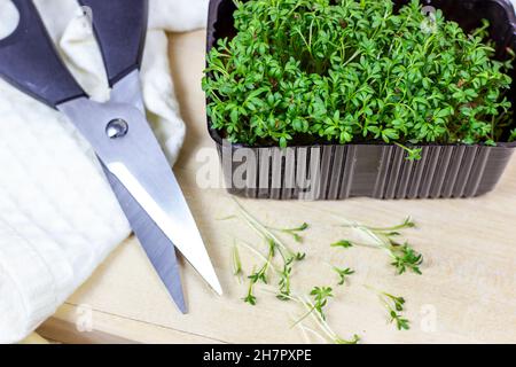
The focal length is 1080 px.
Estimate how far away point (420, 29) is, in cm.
45.9
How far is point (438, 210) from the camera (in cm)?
47.7
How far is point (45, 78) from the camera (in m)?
0.47
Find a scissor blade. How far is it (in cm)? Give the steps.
Position in the image: (142, 169)
Endpoints: (90, 100), (220, 293)
Size in pixels = √((220 - 90)² + (293 - 100)²) = 233 px
Physical size ≈ 10.0 cm
Depth = focal length · physical size / size in pixels = 1080 · 10.0 / 233 = 46.4 cm
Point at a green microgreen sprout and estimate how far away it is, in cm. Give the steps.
Position in the image: (271, 256)
Endpoints: (237, 201), (282, 299)
Size in pixels = √((282 - 237)² + (299 - 201)²) = 108 px
Physical size ≈ 4.6 cm
Depth = focal length · physical size / size in pixels = 1080 · 4.6 / 108 = 46.0 cm
